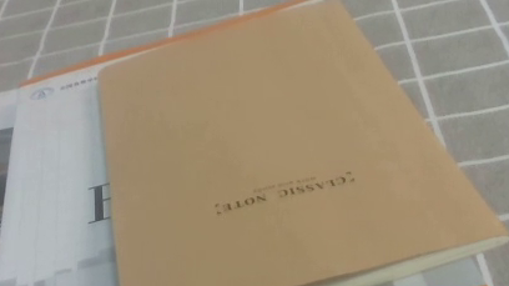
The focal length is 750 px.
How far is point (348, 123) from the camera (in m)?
0.354
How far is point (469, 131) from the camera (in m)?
0.375
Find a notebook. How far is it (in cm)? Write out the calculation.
Location: (283, 184)
Edges: (113, 216), (421, 119)
Apparent size = sqrt((421 - 113)^2 + (216 - 119)^2) = 323 px
True size ≈ 14.7 cm
Depth = focal length * true size / apparent size = 750 * 14.7 / 323 = 34.1 cm
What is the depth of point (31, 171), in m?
0.408
